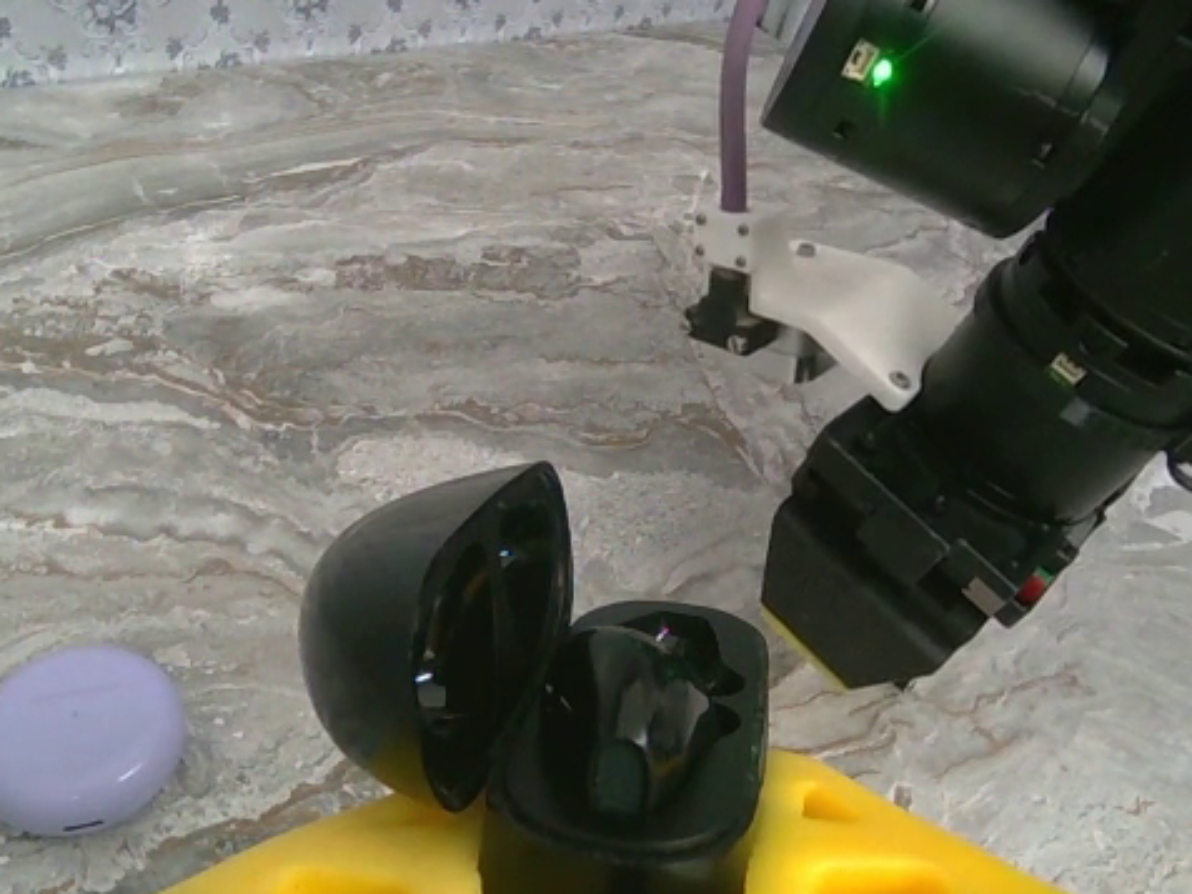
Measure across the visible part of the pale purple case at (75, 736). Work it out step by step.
Real size ≈ 4.7 cm
Endpoints: (62, 653), (92, 833)
Apparent size = √((92 - 62)² + (833 - 653)²) = 182 px
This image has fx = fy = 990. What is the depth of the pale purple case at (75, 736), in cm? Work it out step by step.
Distance = focal length × real size / apparent size = 990 × 4.7 / 182 = 25.6 cm
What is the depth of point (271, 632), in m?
0.298
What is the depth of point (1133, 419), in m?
0.220
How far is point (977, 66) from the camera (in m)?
0.184
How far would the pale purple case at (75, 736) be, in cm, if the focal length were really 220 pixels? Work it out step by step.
Distance = focal length × real size / apparent size = 220 × 4.7 / 182 = 5.7 cm
